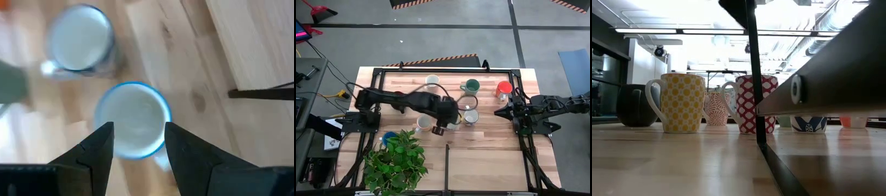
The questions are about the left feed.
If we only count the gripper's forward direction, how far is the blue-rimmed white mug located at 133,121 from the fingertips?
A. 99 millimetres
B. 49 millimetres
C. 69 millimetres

A. 99 millimetres

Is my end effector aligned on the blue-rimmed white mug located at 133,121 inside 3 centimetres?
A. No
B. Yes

A. No

